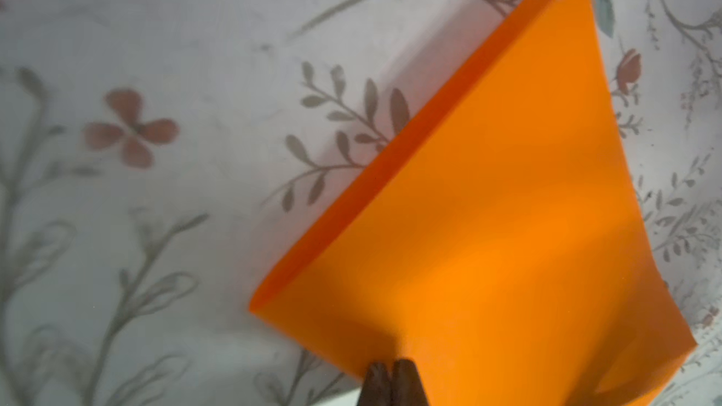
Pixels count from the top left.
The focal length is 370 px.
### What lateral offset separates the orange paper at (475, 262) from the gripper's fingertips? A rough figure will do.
My estimate is 2 cm right.

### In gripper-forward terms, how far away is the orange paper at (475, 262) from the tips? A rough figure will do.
2 cm in the pointing direction.

